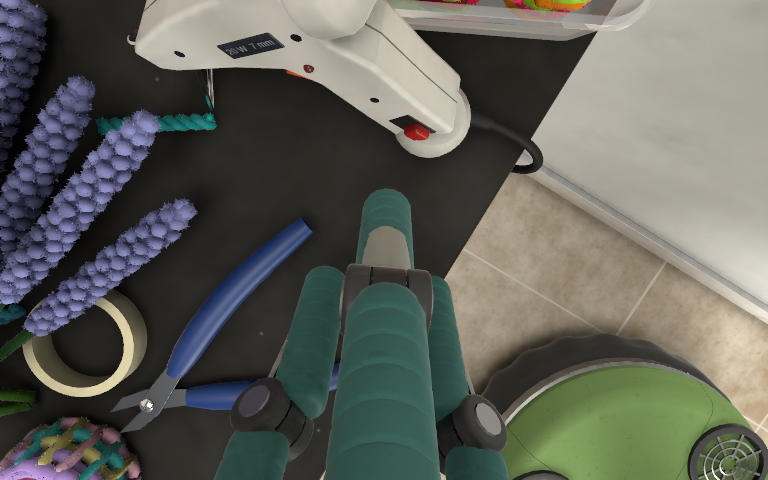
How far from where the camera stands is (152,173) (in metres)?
0.19

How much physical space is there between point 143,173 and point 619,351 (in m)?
0.88

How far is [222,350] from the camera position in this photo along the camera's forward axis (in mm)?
197

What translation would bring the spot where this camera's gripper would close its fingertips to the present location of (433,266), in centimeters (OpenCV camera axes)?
(2.3, -0.2, 6.4)

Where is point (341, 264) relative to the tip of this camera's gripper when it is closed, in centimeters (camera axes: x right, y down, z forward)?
(-1.7, -0.3, 6.3)

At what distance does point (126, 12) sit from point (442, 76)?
132mm

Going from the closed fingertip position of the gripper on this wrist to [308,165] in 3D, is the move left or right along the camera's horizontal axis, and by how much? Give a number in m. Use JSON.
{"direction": "left", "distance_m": 0.031}

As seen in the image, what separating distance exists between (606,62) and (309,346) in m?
0.40

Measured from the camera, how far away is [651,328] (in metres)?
0.97

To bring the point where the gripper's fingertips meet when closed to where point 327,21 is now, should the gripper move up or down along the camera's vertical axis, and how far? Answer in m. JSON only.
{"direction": "up", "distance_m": 0.067}

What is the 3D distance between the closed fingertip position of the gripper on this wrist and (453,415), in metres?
0.04

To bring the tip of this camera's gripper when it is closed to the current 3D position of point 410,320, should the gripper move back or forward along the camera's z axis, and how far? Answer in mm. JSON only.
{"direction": "back", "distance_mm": 61}

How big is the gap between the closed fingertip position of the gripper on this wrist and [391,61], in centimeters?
6.9

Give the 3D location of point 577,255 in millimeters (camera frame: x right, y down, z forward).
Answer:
(414, 33, 948)

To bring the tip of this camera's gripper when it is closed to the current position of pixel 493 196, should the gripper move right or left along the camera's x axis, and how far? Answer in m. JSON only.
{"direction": "right", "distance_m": 0.049}

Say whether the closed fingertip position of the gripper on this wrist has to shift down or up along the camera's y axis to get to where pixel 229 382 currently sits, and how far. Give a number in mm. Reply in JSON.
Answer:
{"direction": "down", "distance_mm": 49}

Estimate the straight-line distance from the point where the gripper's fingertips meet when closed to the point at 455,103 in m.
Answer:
0.08

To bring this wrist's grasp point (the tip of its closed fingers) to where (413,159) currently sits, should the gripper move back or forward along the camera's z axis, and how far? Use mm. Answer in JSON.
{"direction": "forward", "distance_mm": 59}

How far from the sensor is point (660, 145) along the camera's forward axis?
0.49 meters

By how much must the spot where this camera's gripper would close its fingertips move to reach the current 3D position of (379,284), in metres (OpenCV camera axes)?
(0.001, -0.006, -0.054)
